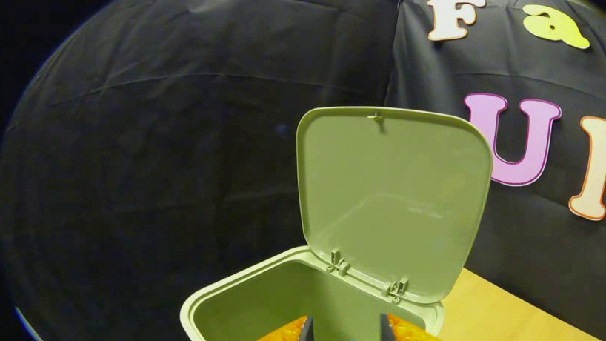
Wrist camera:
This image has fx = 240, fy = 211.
What's the camera's distance to point (x=490, y=76)? -> 59.2 centimeters.
Straight-line distance, point (x=167, y=263) to point (x=490, y=76)? -> 123.9 centimeters.
Which is closer to the camera if you compare point (x=224, y=88) and point (x=422, y=151)? -> Point (x=422, y=151).
